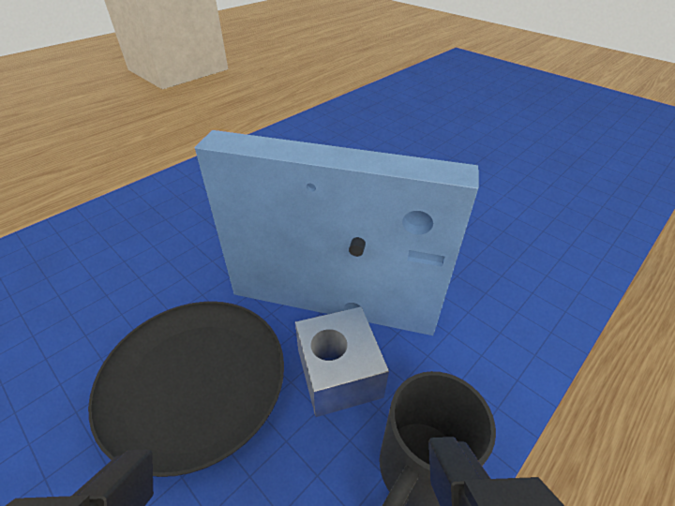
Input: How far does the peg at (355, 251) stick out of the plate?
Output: 11mm
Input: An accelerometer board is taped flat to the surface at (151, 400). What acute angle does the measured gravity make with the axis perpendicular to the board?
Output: 0°
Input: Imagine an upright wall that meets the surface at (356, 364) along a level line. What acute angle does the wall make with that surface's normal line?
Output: 0°
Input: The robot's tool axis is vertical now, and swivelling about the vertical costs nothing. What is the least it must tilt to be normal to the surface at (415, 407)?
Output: 90°
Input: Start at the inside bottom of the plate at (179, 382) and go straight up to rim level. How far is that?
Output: 16mm
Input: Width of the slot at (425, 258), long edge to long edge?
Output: 12mm
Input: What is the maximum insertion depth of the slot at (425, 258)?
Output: 5mm
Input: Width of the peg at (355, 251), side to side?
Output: 13mm
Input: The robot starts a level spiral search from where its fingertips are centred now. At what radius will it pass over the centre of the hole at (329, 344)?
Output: 139mm
